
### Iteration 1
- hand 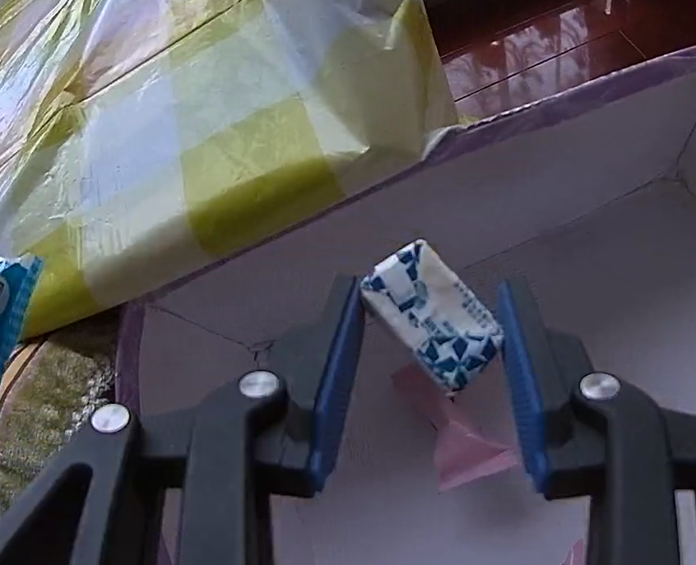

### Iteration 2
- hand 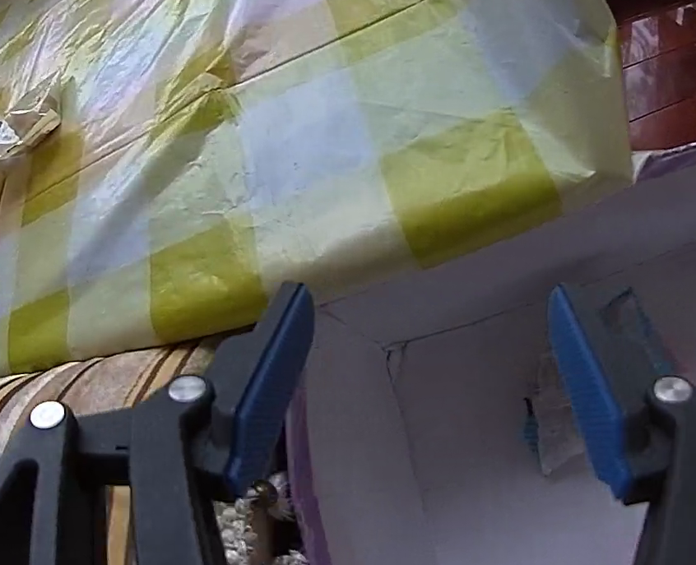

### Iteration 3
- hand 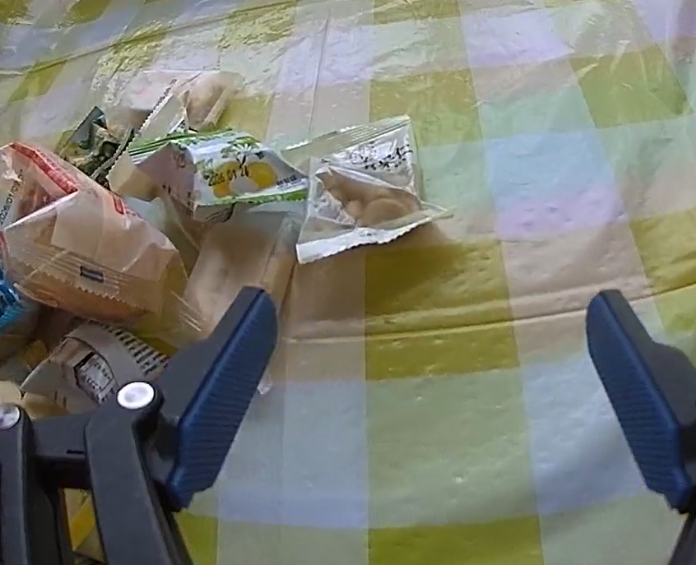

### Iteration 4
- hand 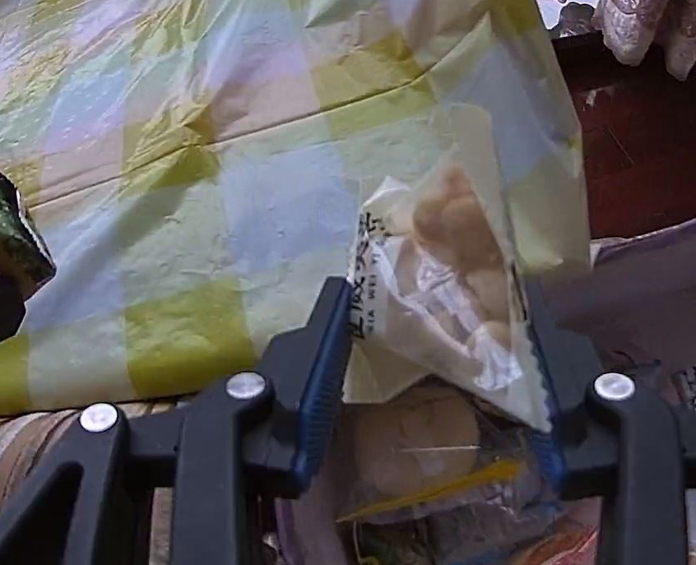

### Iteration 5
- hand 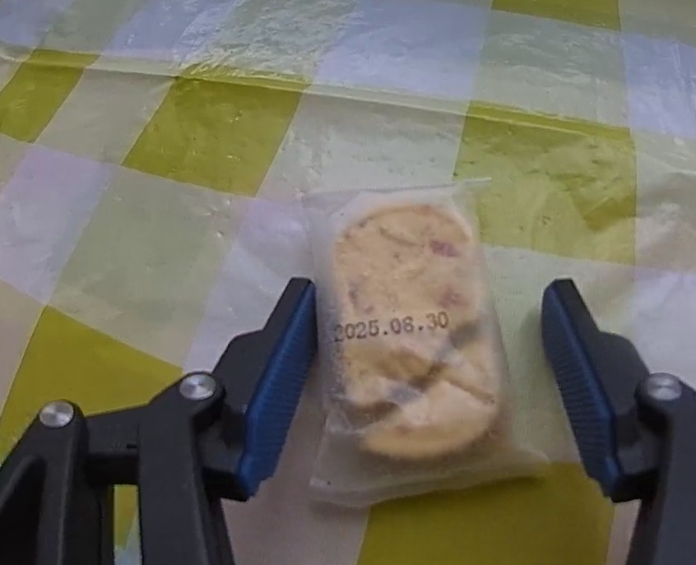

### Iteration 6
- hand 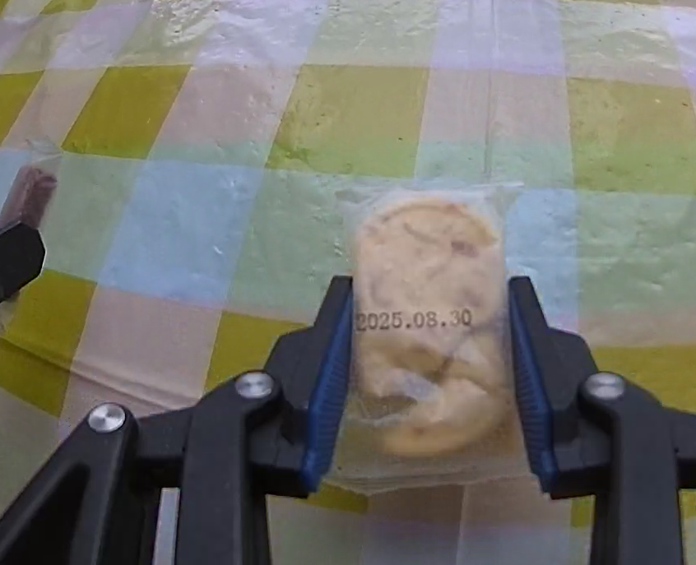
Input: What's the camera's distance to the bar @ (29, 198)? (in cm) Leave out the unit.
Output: 13.6
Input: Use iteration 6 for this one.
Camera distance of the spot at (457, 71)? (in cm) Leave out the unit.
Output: 18.7
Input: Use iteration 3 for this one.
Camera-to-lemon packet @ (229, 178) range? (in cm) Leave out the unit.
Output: 19.6
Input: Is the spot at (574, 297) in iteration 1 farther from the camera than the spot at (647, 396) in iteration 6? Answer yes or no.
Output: yes
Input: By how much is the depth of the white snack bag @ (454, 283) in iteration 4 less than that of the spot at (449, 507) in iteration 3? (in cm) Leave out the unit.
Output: 5.4
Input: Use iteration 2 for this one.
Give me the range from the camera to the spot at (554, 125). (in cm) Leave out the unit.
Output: 16.8
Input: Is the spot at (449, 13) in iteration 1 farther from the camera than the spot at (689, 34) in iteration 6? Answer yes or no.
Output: yes
